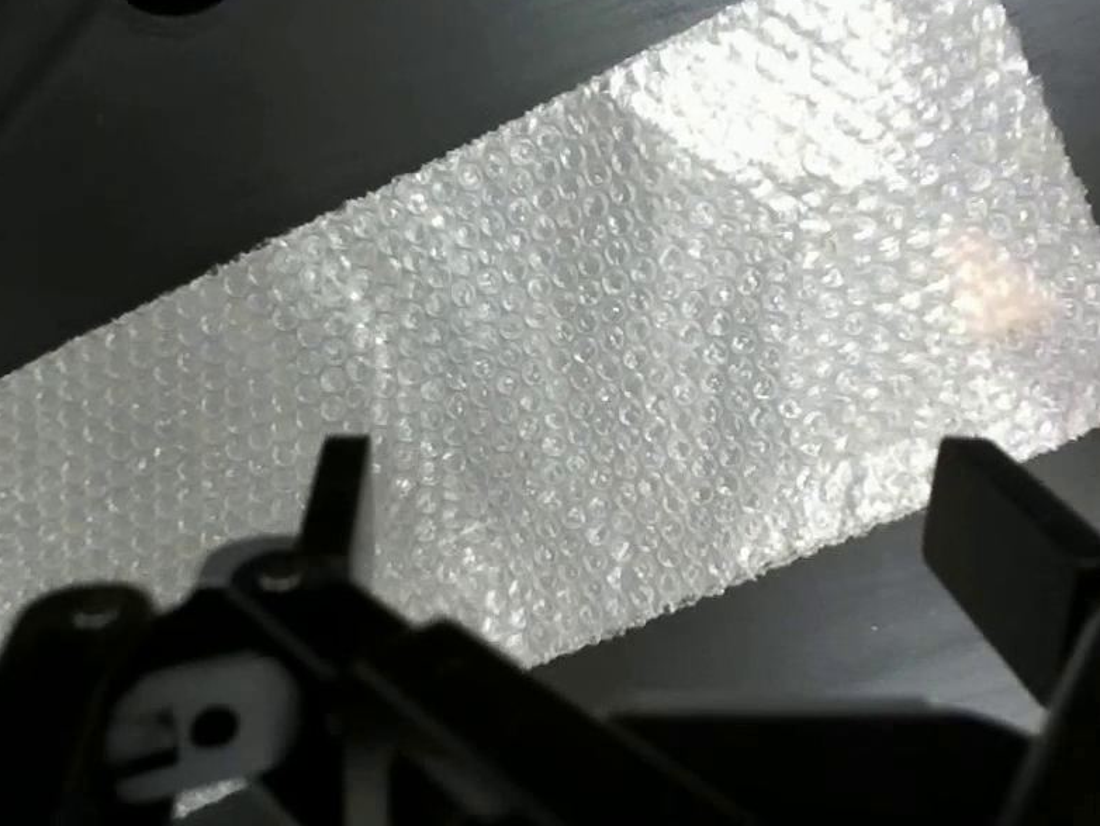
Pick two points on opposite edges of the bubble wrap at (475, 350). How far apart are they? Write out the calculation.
True span ~ 21.7 cm
Endpoints: (390, 182), (619, 634)
Span in pixels = sqrt((619 - 390)**2 + (634 - 182)**2) = 507 px
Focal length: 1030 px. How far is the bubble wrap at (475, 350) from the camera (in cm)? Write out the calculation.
Depth = focal length * true span / span in pixels = 1030 * 21.7 / 507 = 44.1 cm
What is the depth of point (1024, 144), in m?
0.411
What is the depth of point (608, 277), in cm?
42.4
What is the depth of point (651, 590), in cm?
44.5
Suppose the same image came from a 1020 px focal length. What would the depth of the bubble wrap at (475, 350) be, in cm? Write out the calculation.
Depth = focal length * true span / span in pixels = 1020 * 21.7 / 507 = 43.7 cm
